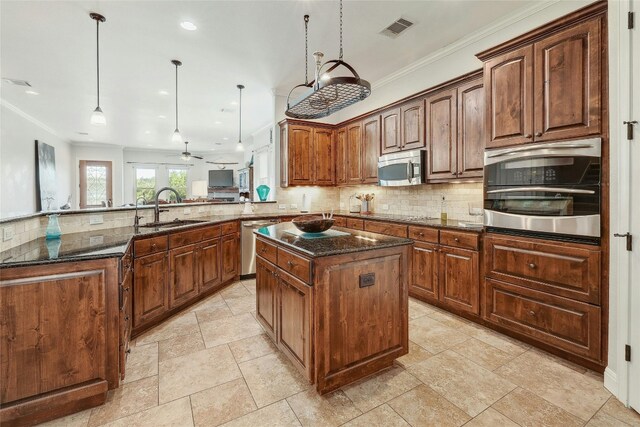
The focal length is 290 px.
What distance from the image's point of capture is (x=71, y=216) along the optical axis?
266cm

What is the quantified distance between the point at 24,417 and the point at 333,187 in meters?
4.89

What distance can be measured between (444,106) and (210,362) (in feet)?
11.8

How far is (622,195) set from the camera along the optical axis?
5.86 feet

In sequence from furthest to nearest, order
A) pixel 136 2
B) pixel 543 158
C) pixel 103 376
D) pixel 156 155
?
1. pixel 156 155
2. pixel 136 2
3. pixel 543 158
4. pixel 103 376

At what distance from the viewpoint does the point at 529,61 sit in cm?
239

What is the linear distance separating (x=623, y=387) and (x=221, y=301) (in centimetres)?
357

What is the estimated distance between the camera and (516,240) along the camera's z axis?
2480 millimetres

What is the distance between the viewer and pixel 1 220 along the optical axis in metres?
1.87

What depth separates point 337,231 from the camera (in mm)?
2568

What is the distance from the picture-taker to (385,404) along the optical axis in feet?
5.80

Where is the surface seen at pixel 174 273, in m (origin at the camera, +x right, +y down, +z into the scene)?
(-1.54, 0.63, 3.06)

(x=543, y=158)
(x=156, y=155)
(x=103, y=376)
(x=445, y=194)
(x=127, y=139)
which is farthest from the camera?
(x=156, y=155)

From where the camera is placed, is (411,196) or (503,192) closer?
(503,192)

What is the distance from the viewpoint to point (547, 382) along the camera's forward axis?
198cm

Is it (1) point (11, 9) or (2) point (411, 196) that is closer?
(1) point (11, 9)

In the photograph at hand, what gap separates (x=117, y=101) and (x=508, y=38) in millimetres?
6560

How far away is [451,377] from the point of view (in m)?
2.03

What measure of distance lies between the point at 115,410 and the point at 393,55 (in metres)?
4.54

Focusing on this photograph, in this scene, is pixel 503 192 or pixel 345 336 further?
pixel 503 192

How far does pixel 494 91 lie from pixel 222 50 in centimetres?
319

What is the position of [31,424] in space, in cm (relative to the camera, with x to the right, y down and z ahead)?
(-162, 118, 162)

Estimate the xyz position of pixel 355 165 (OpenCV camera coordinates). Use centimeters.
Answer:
(61, -83, 499)
